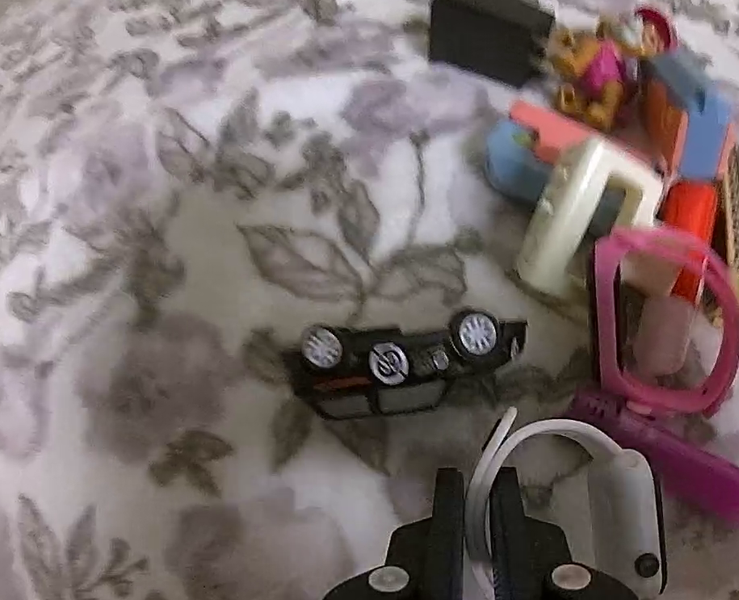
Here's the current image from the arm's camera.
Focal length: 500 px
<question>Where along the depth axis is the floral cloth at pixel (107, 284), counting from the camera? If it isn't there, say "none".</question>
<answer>200 mm</answer>
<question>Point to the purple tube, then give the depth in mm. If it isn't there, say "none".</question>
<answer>(680, 466), 122 mm</answer>
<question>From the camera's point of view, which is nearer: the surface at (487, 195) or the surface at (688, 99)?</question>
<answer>The surface at (688, 99)</answer>
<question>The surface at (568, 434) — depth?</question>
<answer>122 mm</answer>
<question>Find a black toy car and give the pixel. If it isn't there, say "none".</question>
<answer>(403, 357)</answer>
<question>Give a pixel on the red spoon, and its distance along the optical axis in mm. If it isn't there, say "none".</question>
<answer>none</answer>
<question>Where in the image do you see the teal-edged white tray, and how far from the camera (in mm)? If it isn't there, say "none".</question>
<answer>none</answer>
